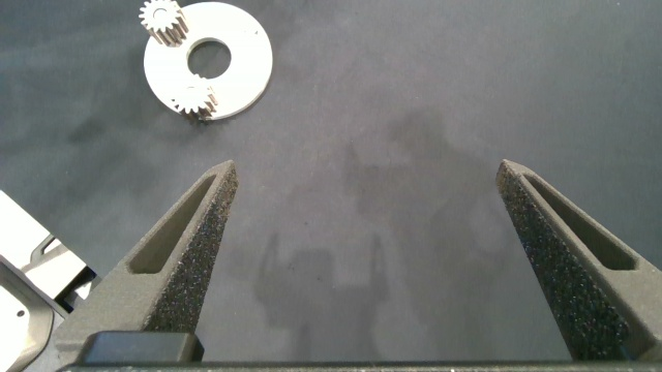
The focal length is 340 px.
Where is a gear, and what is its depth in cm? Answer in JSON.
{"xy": [197, 102], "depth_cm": 34.9}
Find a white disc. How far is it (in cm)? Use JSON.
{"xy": [219, 24], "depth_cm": 37.4}
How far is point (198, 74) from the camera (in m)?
0.372
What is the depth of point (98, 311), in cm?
6.9
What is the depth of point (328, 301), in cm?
34.3
